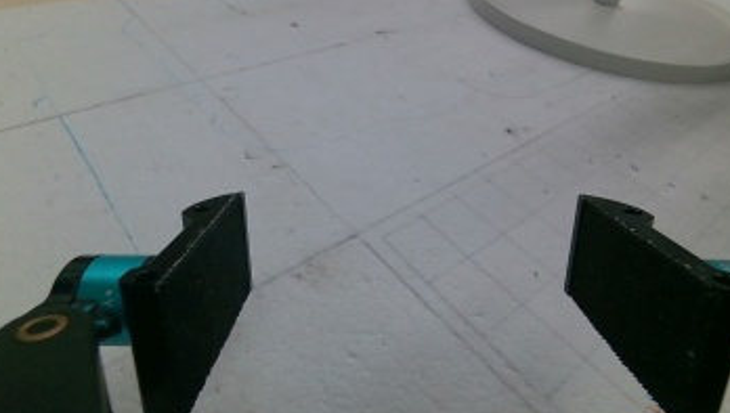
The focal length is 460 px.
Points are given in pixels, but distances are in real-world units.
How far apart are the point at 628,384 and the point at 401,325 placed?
67 millimetres

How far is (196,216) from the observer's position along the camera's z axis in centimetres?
8.6

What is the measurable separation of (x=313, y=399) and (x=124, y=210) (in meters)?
0.094

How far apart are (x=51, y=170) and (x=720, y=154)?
0.991 ft

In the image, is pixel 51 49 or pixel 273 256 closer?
pixel 273 256

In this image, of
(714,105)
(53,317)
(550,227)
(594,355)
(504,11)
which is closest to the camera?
(53,317)

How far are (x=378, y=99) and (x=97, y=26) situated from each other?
0.555 ft

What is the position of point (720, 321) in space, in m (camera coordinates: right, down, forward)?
(0.051, 0.017, 0.065)

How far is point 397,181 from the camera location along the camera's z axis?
185mm

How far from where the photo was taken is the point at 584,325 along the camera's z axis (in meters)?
0.143

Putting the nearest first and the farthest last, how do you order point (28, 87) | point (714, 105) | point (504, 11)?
1. point (28, 87)
2. point (714, 105)
3. point (504, 11)

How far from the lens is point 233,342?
126mm

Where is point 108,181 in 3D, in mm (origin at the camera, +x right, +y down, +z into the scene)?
(-95, -9, 167)

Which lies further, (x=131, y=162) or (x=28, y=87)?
(x=28, y=87)

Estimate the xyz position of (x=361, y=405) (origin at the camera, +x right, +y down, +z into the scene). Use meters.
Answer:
(-0.001, 0.051, 0.118)

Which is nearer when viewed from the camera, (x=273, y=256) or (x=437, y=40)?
(x=273, y=256)

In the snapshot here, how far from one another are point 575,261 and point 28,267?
0.503 ft

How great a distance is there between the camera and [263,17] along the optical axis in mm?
290

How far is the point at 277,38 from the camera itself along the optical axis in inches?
10.57

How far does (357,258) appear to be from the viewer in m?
0.153

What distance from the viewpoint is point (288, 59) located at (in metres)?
0.251

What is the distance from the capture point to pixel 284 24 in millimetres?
286

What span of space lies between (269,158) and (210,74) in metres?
0.076
